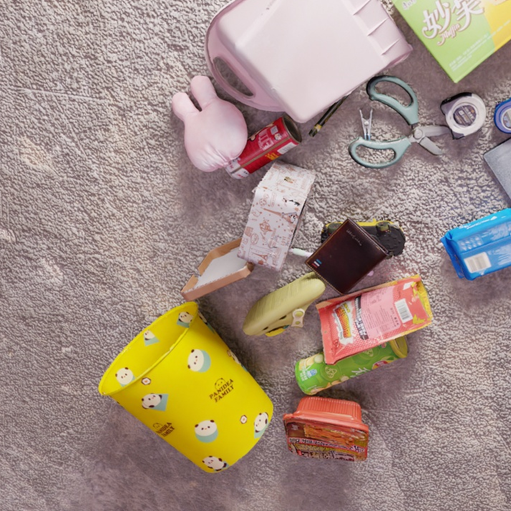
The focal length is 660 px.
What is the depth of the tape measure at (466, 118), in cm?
104.3
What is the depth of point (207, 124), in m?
1.060
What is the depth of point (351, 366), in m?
1.204
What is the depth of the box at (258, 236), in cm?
110.6
